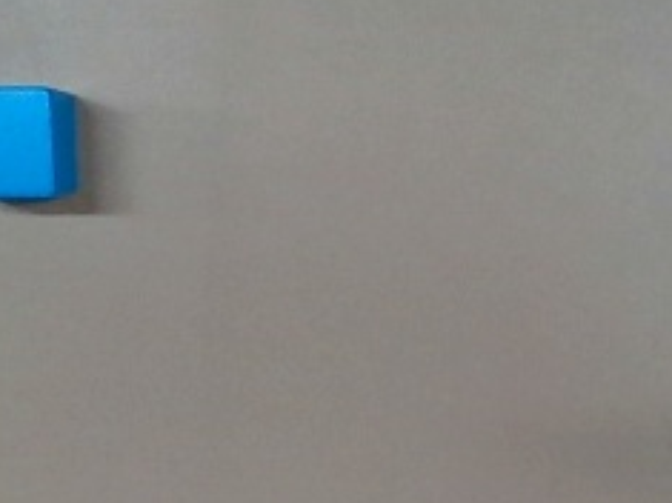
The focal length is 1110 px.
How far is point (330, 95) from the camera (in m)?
0.538
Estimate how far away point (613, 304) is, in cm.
55.7
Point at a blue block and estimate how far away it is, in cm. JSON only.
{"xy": [12, 135], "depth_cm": 49.9}
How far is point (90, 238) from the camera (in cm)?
55.6
